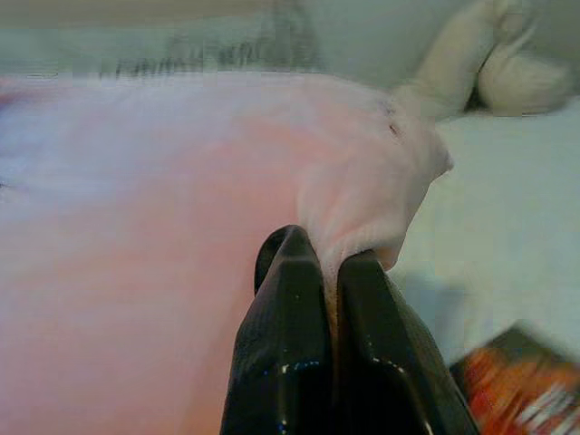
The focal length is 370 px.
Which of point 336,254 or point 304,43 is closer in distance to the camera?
point 336,254

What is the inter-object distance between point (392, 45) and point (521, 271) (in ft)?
2.371

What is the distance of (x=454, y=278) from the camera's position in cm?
43.9

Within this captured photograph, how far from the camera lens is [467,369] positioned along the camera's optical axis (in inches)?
12.75

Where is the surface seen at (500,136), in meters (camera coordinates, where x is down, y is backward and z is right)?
(-0.181, -0.849, 0.490)

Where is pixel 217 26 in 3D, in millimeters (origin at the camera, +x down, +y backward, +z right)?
(-429, -834, -166)

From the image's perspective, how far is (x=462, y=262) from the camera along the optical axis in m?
0.465

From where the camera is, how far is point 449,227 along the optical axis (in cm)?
54.9

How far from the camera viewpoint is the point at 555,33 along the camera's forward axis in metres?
0.881

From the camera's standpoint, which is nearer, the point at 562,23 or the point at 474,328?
the point at 474,328

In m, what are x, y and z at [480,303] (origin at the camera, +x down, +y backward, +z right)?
(0.097, -0.396, 0.207)

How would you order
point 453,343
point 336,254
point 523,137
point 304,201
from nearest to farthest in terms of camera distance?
point 336,254 < point 304,201 < point 453,343 < point 523,137

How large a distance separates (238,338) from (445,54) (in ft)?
3.396

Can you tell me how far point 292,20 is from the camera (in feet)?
3.122

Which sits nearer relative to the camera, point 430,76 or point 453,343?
point 453,343

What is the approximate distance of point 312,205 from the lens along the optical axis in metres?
0.107

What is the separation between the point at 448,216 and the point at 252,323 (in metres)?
0.572

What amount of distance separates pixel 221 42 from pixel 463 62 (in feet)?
1.957

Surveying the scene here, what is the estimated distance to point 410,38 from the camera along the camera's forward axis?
0.935m

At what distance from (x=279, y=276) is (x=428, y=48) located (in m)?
1.040

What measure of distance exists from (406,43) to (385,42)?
0.053 m

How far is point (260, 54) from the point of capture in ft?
2.976

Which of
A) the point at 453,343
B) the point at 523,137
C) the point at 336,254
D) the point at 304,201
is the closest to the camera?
the point at 336,254
